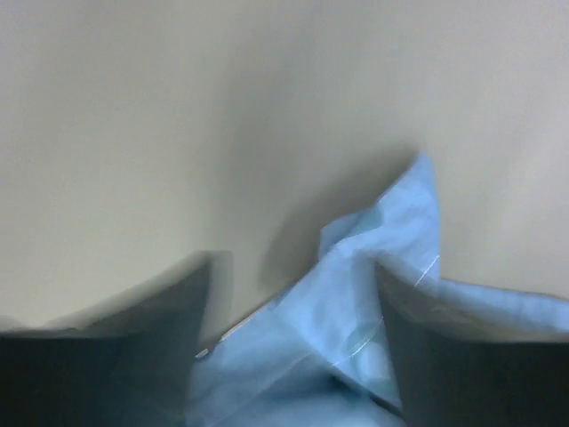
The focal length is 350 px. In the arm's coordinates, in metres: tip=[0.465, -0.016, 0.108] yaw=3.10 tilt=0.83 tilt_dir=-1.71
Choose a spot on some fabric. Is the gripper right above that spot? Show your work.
Fabric: pixel (307, 362)
Where the gripper would land: (277, 238)
Error right in the image ~ 0.018 m
Error up in the image ~ -0.080 m
Image right, in the arm's axes = (cos(yaw), sin(yaw)) = (cos(3.10), sin(3.10)) = (-0.999, 0.042)
Image up, in the arm's axes = (-sin(yaw), cos(yaw)) = (-0.042, -0.999)
Move = error right * image right + error up * image up = 0.018 * (-0.999, 0.042) + (-0.080) * (-0.042, -0.999) = (-0.015, 0.081) m
Target = tip + move = (0.465, -0.016) + (-0.015, 0.081) = (0.450, 0.065) m
Length of the move = sqrt((-0.015)**2 + 0.081**2) = 0.082 m
Lined up (within 0.02 m)? 0.082 >= 0.02, so no
